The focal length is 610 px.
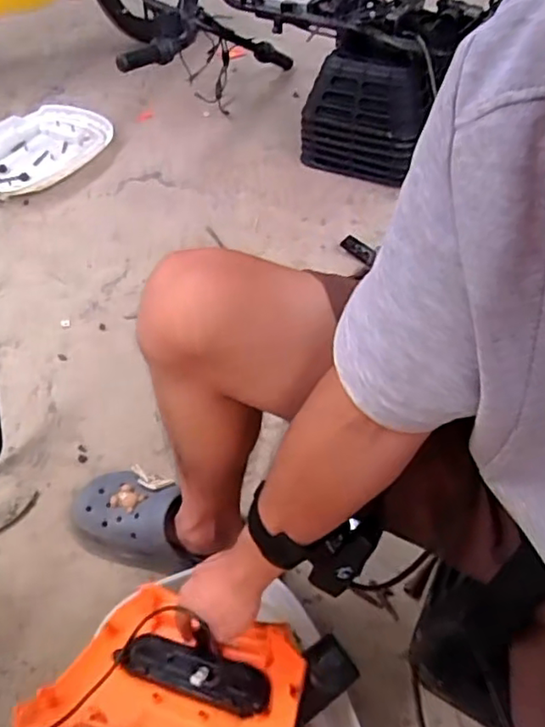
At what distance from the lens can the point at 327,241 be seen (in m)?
1.181

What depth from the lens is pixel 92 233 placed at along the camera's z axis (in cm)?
116.0

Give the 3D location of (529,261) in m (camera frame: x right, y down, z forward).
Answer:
(0.105, -0.043, 0.256)

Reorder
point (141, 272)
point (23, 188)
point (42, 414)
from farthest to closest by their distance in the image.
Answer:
point (23, 188) → point (141, 272) → point (42, 414)

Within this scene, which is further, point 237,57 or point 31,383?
point 237,57

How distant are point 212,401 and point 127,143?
1092mm

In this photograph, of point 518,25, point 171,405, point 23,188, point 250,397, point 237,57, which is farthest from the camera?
point 237,57

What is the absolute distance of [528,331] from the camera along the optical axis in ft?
0.922

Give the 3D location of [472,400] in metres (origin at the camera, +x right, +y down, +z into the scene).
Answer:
(0.106, 0.019, 0.338)

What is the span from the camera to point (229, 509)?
0.693 m

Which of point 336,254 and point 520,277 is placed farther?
point 336,254

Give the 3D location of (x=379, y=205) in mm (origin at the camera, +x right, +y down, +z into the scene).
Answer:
(217, -326, 1244)

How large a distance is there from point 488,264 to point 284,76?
1.567m

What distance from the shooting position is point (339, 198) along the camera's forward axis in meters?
1.283

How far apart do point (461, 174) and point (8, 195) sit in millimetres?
1217

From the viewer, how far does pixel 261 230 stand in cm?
121.8

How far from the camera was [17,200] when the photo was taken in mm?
1241

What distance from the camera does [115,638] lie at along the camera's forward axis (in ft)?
2.191

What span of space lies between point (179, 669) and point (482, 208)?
57.0cm

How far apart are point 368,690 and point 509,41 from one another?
2.260ft

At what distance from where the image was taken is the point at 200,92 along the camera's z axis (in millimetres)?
1569

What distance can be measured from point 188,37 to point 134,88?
0.973ft

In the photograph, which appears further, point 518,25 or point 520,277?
point 520,277
